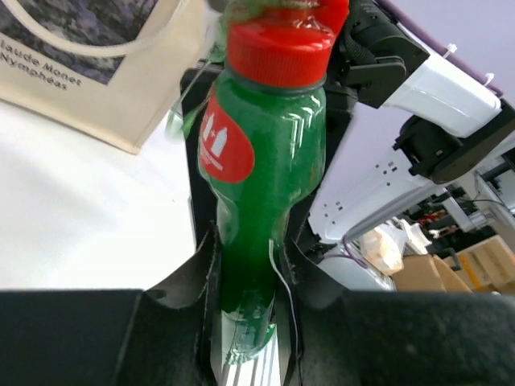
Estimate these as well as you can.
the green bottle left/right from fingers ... Right by 0.3 centimetres
